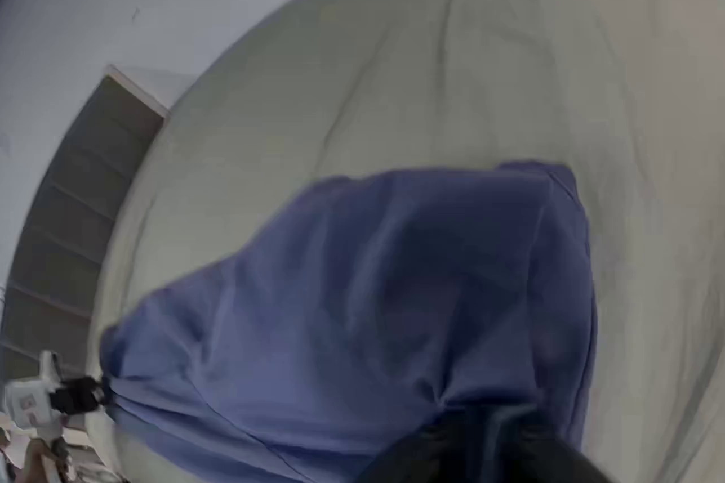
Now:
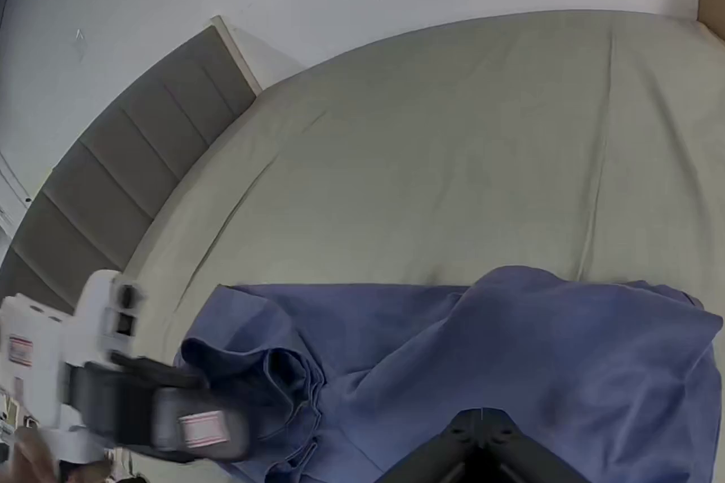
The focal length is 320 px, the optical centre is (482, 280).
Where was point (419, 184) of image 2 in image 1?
[228, 170]
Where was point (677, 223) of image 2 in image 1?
[413, 122]
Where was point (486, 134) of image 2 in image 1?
[280, 99]
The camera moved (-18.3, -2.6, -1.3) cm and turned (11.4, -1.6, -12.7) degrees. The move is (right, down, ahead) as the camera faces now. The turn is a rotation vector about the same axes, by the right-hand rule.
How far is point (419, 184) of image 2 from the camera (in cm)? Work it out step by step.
Match in image 1: (228, 170)
Lens distortion: too large to triangulate
Depth by eye: about 31.4 cm
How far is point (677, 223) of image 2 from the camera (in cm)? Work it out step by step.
Match in image 1: (413, 122)
Lens distortion: too large to triangulate
Depth by eye: about 23.2 cm
